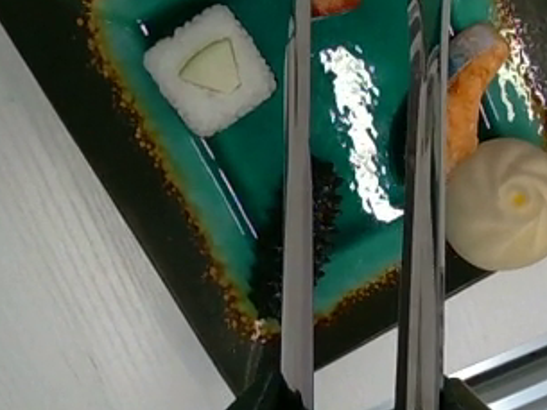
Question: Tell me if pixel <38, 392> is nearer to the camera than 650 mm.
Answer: yep

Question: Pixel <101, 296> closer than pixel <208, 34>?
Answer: nope

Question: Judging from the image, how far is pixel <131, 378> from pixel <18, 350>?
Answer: 51 mm

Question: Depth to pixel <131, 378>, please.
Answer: 336 mm

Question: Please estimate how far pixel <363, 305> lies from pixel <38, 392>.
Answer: 156 mm

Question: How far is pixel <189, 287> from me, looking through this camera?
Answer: 306 mm

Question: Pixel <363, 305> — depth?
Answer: 319 mm

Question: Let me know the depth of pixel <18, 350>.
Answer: 329 mm

